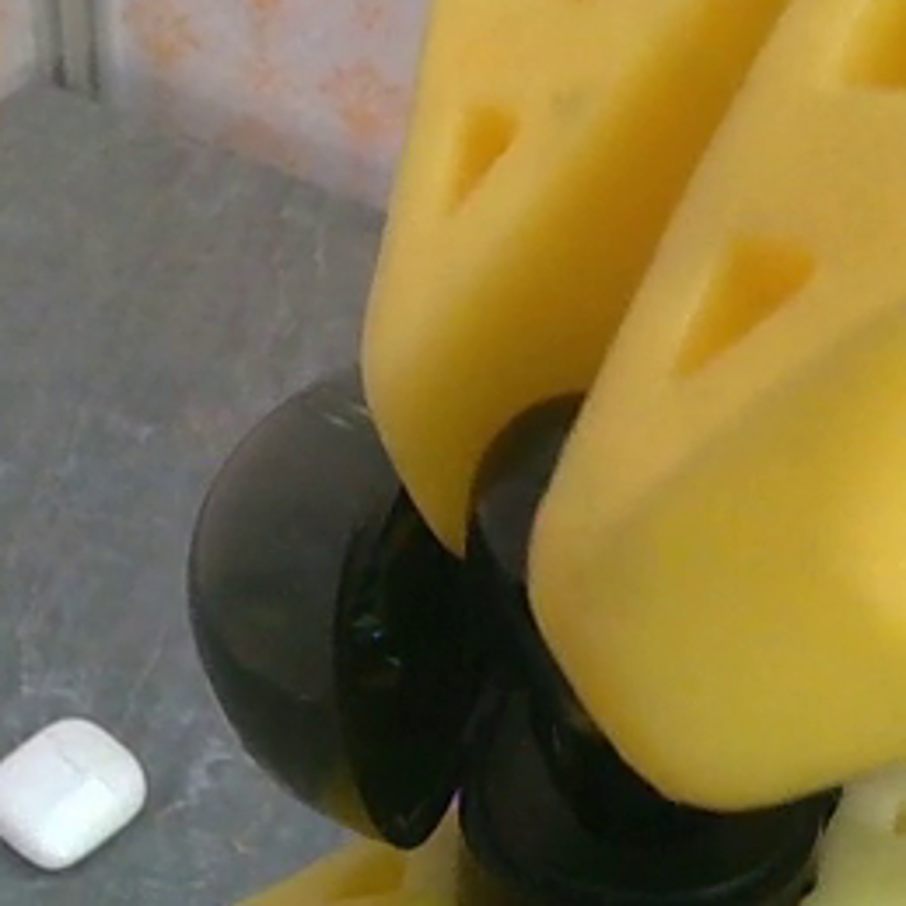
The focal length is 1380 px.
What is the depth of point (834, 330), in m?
0.05
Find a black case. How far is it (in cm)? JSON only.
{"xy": [554, 858], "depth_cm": 7.0}
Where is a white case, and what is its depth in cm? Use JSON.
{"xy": [61, 792], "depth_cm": 45.0}
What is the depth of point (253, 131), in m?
0.86
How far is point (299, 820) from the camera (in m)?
0.48
